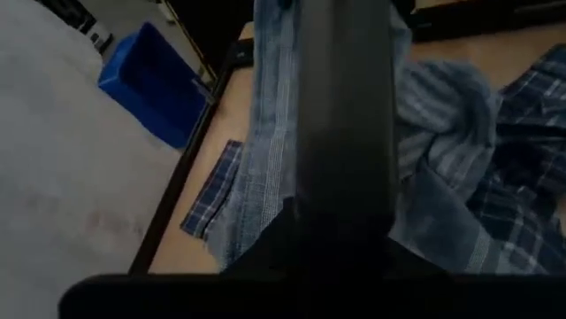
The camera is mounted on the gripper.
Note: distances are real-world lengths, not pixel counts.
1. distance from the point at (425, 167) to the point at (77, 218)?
I get 48.6 cm.
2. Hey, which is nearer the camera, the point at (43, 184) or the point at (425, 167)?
The point at (425, 167) is closer to the camera.
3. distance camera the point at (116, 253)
It's about 48.3 cm away.
